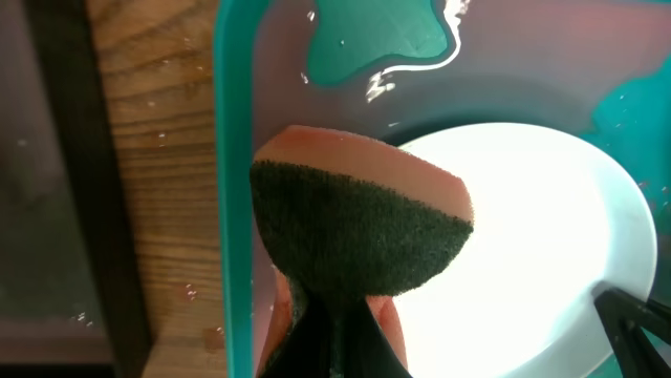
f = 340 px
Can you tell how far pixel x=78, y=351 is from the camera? 21.7 cm.
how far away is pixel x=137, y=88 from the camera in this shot 16.2 cm.
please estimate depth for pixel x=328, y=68 15.8 cm.
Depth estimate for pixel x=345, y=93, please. 16.2 cm.
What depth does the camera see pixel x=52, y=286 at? 19.9 cm.
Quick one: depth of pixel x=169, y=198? 18.2 cm.
